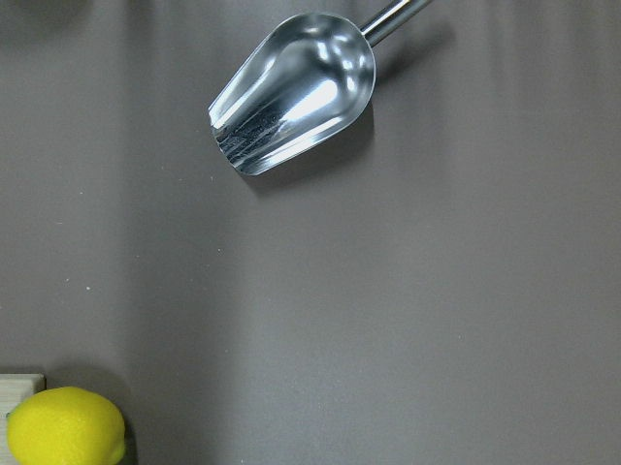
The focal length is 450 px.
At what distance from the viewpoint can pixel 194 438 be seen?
0.382m

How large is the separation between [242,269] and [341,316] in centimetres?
9.4

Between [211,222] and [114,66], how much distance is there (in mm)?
162

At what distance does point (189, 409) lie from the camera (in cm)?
38.3

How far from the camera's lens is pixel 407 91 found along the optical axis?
0.385 m

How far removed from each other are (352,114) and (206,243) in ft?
0.536

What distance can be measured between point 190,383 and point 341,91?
0.273m

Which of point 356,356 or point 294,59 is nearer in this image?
point 294,59

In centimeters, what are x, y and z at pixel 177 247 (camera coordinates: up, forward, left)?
(-1.4, 38.6, 11.6)

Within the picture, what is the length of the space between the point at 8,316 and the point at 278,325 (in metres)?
0.235

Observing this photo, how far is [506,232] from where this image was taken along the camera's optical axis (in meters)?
0.381

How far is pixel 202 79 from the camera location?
1.276 feet

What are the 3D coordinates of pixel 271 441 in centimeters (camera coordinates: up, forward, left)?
(-17.9, 38.1, 3.4)

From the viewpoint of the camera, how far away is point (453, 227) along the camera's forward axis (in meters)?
0.382

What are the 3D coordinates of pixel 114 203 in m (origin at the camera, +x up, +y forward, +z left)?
(0.024, 0.388, 0.171)

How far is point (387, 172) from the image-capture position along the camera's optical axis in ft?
1.259

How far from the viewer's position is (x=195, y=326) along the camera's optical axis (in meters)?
0.384

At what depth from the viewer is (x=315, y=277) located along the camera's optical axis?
38.3 cm

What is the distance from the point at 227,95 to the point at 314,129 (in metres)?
0.078

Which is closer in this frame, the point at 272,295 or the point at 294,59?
the point at 294,59

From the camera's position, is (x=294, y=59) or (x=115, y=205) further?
(x=115, y=205)
